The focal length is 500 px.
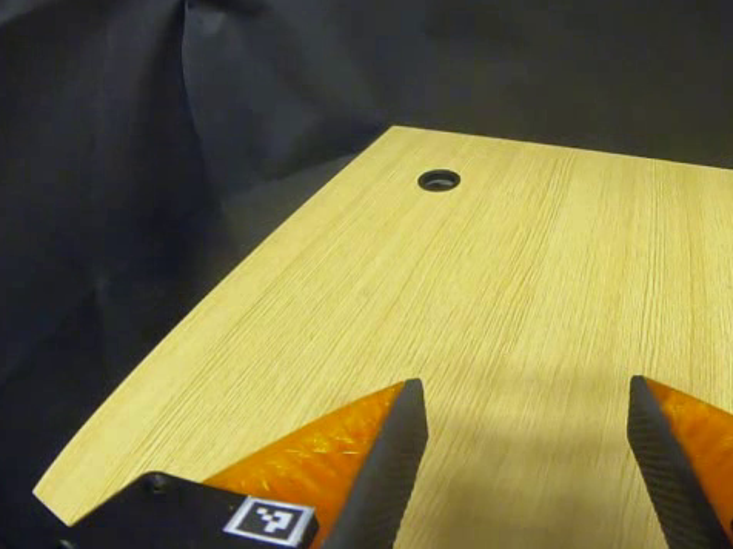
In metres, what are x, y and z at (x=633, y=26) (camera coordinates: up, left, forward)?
(0.302, -0.277, 0.409)

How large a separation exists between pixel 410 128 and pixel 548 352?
1.554 ft

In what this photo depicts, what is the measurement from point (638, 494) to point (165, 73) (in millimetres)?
670

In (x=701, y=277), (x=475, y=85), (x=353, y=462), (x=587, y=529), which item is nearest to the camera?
(x=353, y=462)

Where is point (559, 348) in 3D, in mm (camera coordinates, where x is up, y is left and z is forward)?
(-78, -163, 404)

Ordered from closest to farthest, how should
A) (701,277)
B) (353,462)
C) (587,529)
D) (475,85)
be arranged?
(353,462)
(587,529)
(701,277)
(475,85)

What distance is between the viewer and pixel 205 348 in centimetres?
47.6

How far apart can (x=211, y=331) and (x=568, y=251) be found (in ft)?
1.26

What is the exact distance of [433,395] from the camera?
15.59 inches

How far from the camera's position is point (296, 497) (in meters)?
0.10

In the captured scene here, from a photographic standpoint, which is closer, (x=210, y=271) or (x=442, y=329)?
(x=442, y=329)

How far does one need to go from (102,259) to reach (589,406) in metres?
0.53

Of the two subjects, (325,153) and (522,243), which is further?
(325,153)

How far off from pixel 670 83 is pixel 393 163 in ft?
1.28

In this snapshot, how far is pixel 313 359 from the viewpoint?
0.45 m

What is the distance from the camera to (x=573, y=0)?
1.368ft

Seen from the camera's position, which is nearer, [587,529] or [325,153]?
[587,529]

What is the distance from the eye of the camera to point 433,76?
1.936 ft

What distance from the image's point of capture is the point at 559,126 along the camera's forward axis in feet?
1.89

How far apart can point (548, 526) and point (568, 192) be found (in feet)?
1.44

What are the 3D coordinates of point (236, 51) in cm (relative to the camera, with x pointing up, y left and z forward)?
(30.1, 18.4, 55.5)

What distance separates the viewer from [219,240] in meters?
0.72

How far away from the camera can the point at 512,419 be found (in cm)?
36.4
